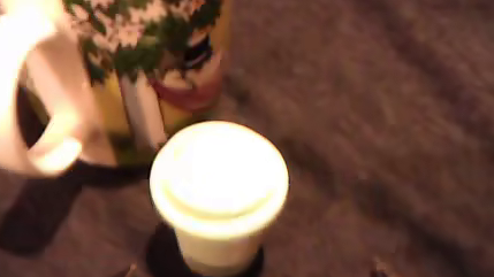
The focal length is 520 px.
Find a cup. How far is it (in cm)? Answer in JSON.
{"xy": [218, 177], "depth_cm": 13.6}
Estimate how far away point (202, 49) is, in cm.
16.4
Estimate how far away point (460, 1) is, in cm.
25.4
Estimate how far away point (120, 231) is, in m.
0.173
